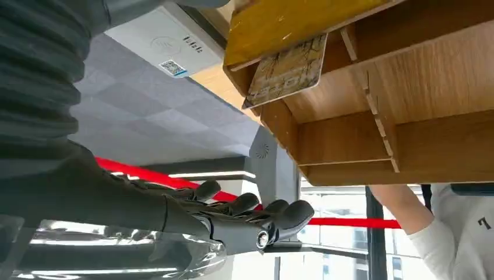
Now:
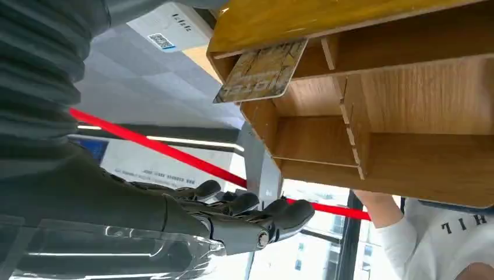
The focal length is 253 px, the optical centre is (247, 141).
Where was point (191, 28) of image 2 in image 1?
[202, 49]
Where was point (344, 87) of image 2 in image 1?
[367, 77]
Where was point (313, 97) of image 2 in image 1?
[330, 98]
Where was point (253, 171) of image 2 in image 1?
[267, 193]
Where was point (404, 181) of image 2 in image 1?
[444, 167]
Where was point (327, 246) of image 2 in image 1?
[352, 264]
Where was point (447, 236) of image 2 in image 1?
[487, 232]
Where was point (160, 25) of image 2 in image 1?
[172, 51]
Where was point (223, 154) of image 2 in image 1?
[233, 182]
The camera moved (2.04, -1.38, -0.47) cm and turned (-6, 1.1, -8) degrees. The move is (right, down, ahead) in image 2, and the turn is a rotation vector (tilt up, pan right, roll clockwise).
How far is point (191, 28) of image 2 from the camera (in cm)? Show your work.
Match in image 1: (202, 49)
Lens distortion: small
Corrected for the turn = (202, 49) rotated by (6, -1.1, 8) degrees = (211, 11)
Disparity in x = 211 - 191 = 20 px
Pixels from centre = 211 - 247 = -36 px
Depth = (focal length * move right - pixels from centre * move ahead) / disparity = (253 * 2.04 - (-36) * (-0.47)) / 20 = (516.12 - 16.92) / 20 = 499.2 / 20 = 25.0 cm
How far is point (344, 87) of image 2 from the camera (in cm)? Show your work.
Match in image 1: (367, 77)
Lens distortion: small
Corrected for the turn = (367, 77) rotated by (6, -1.1, 8) degrees = (374, 66)
Disparity in x = 374 - 344 = 30 px
Pixels from centre = 374 - 247 = 127 px
Depth = (focal length * move right - pixels from centre * move ahead) / disparity = (253 * 2.04 - 127 * (-0.47)) / 30 = (516.12 - (-59.69)) / 30 = 575.81 / 30 = 19.2 cm
